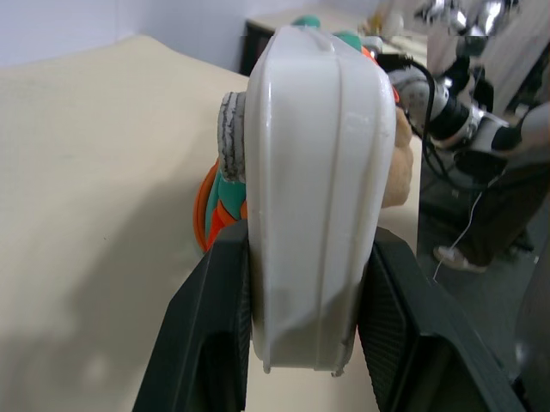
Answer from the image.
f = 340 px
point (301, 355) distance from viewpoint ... 8.3 centimetres
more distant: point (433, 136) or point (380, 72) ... point (433, 136)
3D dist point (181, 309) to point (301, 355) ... 3.5 centimetres
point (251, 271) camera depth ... 7.6 centimetres
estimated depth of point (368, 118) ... 6.6 centimetres
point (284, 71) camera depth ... 6.8 centimetres
